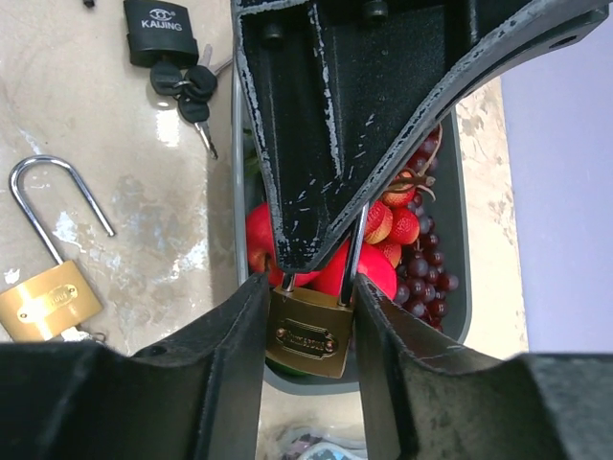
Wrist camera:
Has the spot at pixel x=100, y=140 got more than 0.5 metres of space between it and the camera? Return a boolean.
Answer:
false
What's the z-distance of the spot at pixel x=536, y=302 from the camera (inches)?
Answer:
21 inches
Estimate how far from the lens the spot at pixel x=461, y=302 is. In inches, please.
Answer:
16 inches
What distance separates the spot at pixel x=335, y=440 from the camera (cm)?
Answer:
37 centimetres
